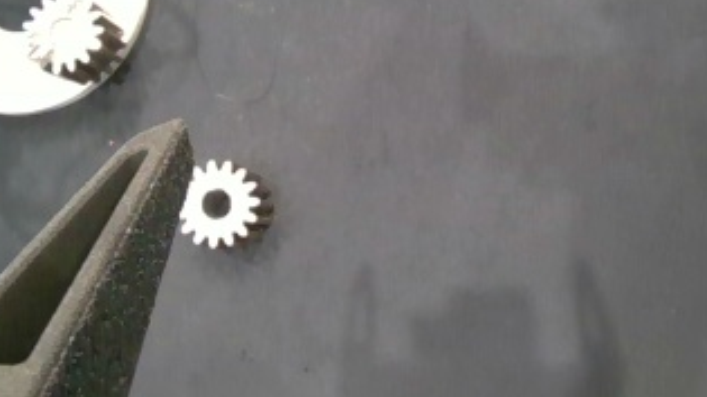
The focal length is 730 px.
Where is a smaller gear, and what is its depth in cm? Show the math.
Location: (225, 211)
Edge pixels: (215, 248), (241, 169)
Size in pixels = sqrt((241 - 215)^2 + (248 - 169)^2) = 83 px
True size: about 3.9 cm
Distance = focal length * true size / size in pixels = 730 * 3.9 / 83 = 34.3 cm
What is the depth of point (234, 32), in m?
0.384
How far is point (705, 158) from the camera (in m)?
0.352
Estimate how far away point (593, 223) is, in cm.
35.3
